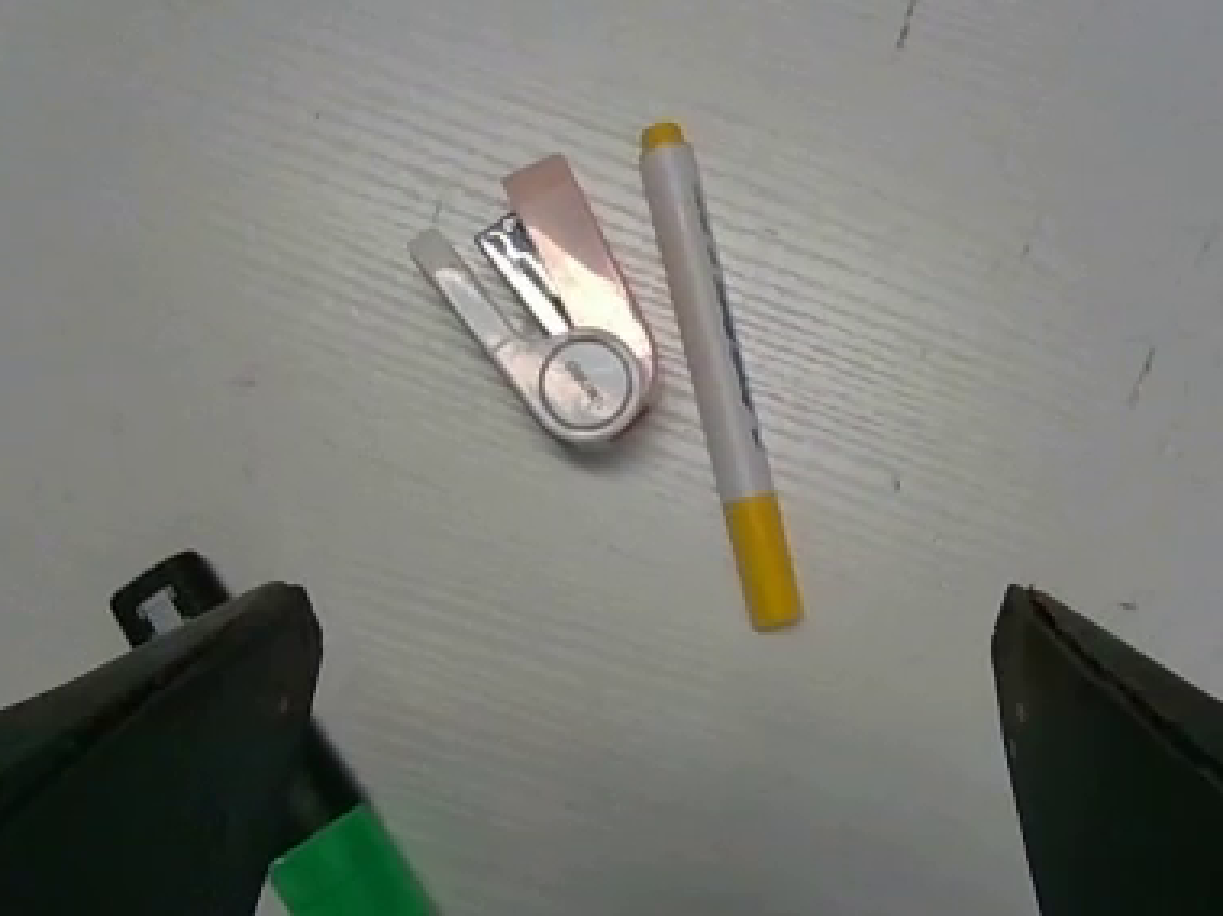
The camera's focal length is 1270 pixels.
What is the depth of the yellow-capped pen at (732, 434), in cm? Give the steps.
Actual span: about 12.4 cm
Opposite edges: (657, 123), (780, 628)
Span in pixels = sqrt((780 - 657)^2 + (628 - 123)^2) = 520 px
Depth = focal length * actual span / span in pixels = 1270 * 12.4 / 520 = 30.3 cm
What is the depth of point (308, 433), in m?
0.305
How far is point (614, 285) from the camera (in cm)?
28.4
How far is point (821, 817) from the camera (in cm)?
29.9
